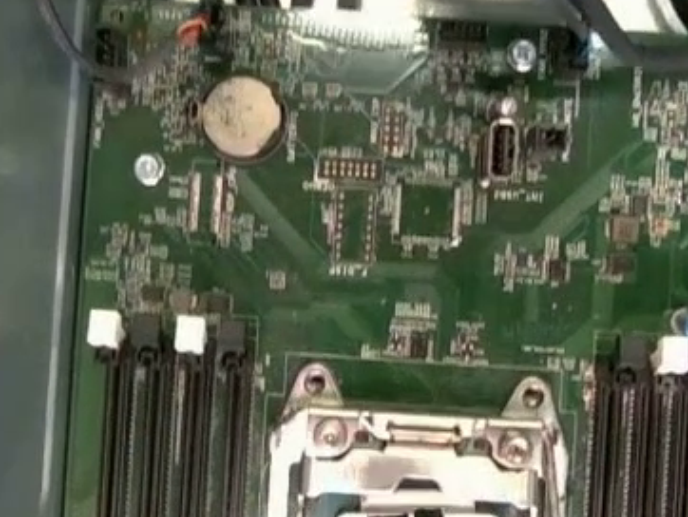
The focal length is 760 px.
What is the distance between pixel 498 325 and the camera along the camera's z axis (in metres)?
0.194

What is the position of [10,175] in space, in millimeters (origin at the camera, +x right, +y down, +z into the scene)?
(-71, -18, 161)

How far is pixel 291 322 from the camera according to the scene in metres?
0.195

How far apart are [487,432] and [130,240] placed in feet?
0.338

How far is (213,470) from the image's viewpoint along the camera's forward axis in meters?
0.193

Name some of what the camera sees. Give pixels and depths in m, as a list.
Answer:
- cover (419, 443): 0.188 m

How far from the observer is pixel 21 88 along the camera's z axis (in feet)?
0.535

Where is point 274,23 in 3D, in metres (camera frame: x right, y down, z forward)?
(-0.018, -0.061, 0.196)

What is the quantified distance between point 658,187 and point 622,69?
1.27 inches

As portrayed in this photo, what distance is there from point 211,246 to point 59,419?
5.8 cm

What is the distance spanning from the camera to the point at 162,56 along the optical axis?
0.178m

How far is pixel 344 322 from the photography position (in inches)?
7.66

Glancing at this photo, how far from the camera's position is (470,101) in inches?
7.65

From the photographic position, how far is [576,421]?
0.631 ft

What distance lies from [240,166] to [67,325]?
60mm
